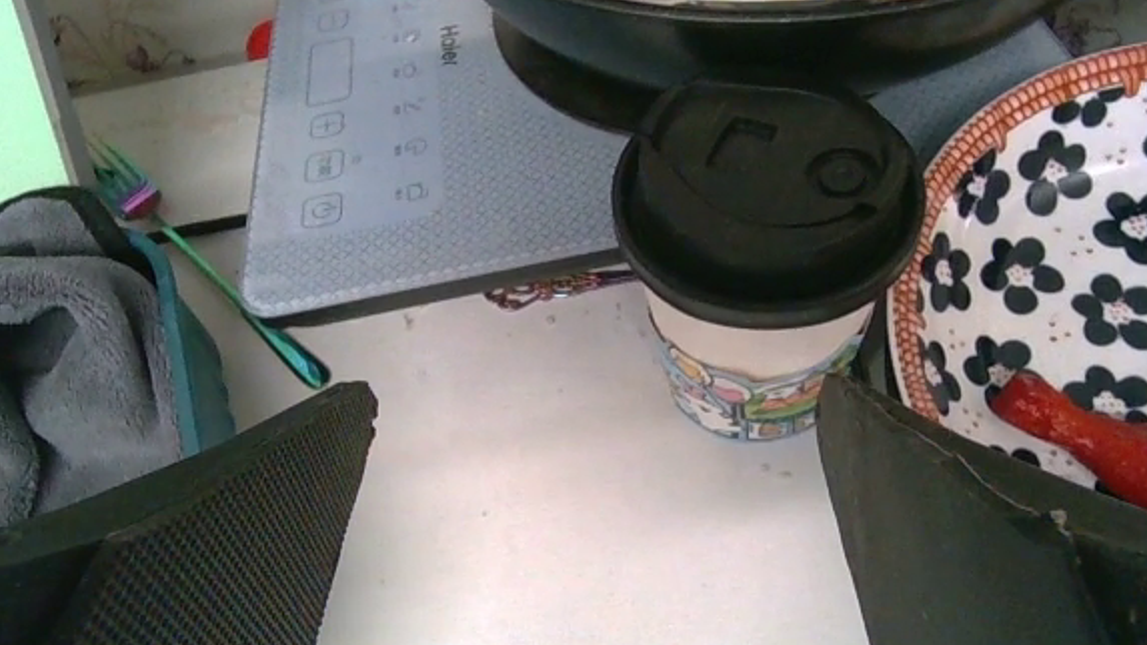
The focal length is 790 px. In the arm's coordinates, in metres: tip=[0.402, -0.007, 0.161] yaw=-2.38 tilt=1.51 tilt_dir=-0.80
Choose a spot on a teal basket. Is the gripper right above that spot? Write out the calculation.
Teal basket: at (203, 413)
Going straight down, the gripper lands at: (641, 618)
Offset right in the picture ≈ -0.148 m
Offset up in the picture ≈ 0.059 m
Picture right, in the arm's axes = (cos(yaw), sin(yaw)) = (cos(-2.38), sin(-2.38)) = (-0.724, -0.690)
Picture up, in the arm's axes = (-sin(yaw), cos(yaw)) = (0.690, -0.724)
Move = offset right * picture right + offset up * picture up = -0.148 * (-0.724, -0.690) + 0.059 * (0.690, -0.724) = (0.148, 0.059) m
New position = tip + move = (0.402, -0.007) + (0.148, 0.059) = (0.550, 0.052) m
Length of the move = sqrt(0.148^2 + 0.059^2) = 0.159 m
Lined up (within 0.02 m)? 0.159 >= 0.02, so no
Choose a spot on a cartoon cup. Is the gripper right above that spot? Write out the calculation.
Cartoon cup: at (769, 203)
Going straight down, the gripper lands at: (641, 618)
Offset right in the picture ≈ 0.049 m
Offset up in the picture ≈ 0.070 m
Picture right, in the arm's axes = (cos(yaw), sin(yaw)) = (cos(-2.38), sin(-2.38)) = (-0.724, -0.690)
Picture up, in the arm's axes = (-sin(yaw), cos(yaw)) = (0.690, -0.724)
Move = offset right * picture right + offset up * picture up = 0.049 * (-0.724, -0.690) + 0.070 * (0.690, -0.724) = (0.013, -0.084) m
New position = tip + move = (0.402, -0.007) + (0.013, -0.084) = (0.415, -0.091) m
Length of the move = sqrt(0.013^2 + (-0.084)^2) = 0.085 m
Lined up (within 0.02 m)? 0.085 >= 0.02, so no
